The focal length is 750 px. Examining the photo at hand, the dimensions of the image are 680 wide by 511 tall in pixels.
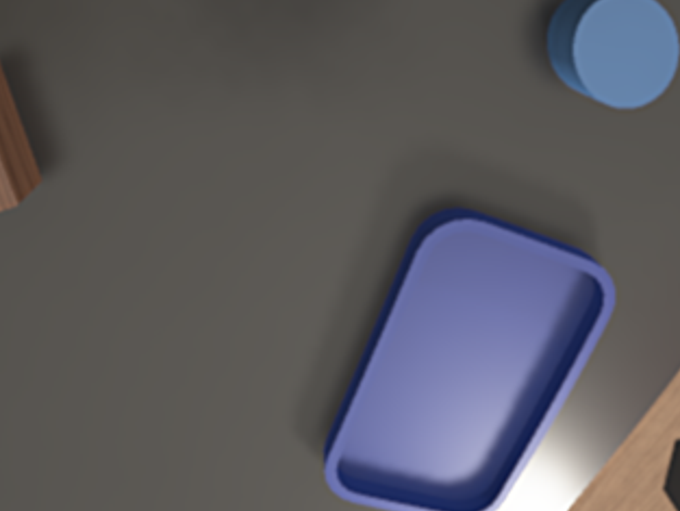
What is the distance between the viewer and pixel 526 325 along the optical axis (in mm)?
349

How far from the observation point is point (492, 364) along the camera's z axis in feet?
1.168

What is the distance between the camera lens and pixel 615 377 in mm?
369

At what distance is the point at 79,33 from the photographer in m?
0.287

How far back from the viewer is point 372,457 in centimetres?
37.1

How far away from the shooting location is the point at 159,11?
11.29 inches

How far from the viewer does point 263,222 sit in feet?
1.062

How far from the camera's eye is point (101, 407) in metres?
0.352

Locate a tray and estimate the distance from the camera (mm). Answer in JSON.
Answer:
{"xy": [466, 368], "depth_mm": 356}

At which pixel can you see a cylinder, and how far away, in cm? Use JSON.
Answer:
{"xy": [613, 46], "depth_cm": 27.5}
